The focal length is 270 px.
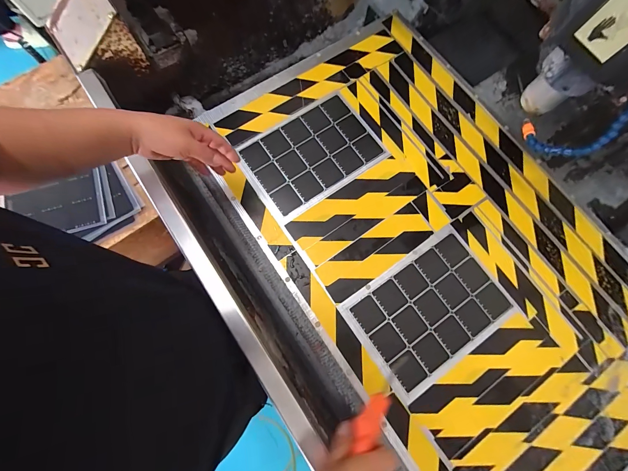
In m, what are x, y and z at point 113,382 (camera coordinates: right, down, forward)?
(-0.284, 0.208, 0.383)

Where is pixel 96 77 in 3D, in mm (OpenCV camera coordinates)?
(-380, -277, 474)

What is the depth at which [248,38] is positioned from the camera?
71.4 centimetres

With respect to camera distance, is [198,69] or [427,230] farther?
[198,69]

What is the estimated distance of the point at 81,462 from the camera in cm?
33.8

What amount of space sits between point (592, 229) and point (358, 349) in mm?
537

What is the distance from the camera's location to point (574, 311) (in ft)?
1.687

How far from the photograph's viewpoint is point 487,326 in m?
0.502

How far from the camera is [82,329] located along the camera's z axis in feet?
1.213

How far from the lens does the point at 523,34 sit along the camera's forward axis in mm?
701

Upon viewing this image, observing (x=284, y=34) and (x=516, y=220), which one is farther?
(x=284, y=34)

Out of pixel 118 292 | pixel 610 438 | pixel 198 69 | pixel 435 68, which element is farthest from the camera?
pixel 198 69

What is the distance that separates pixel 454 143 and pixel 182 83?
715 millimetres

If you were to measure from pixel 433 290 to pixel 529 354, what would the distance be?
201mm

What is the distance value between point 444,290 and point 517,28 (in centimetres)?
73.0

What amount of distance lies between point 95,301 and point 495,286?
667mm

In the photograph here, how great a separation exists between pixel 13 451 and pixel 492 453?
67.7cm

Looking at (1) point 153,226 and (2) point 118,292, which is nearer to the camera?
(2) point 118,292

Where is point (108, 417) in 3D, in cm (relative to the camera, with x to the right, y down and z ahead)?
(-28.1, 24.9, 37.0)

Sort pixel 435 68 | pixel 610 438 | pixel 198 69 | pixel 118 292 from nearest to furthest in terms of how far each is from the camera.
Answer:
pixel 118 292 → pixel 610 438 → pixel 435 68 → pixel 198 69

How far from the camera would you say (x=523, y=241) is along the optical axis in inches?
21.39

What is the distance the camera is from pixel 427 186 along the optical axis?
1.862 ft

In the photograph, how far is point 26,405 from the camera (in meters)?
0.337
